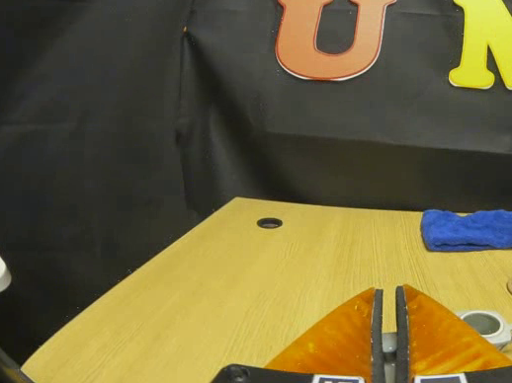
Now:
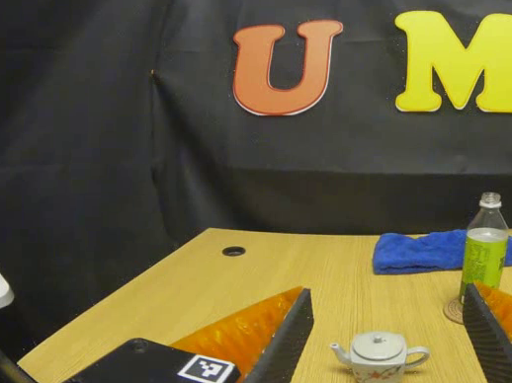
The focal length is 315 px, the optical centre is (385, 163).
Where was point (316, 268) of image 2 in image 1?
[365, 244]
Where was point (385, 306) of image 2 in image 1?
[448, 283]
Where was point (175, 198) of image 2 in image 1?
[199, 164]
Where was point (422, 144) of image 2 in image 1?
[472, 121]
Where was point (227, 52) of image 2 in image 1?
[271, 13]
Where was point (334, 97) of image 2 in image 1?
[385, 66]
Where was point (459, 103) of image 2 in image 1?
[511, 83]
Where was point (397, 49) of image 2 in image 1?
[453, 25]
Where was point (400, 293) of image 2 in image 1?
[459, 271]
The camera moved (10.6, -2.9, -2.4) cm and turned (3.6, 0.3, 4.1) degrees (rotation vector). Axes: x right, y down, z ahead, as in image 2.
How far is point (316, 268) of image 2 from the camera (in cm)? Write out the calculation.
In image 1: (365, 244)
Lens distortion: too large to triangulate
Depth ≈ 57.1 cm
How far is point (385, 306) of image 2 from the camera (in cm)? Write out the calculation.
In image 1: (448, 283)
Lens distortion: too large to triangulate
Depth ≈ 43.9 cm
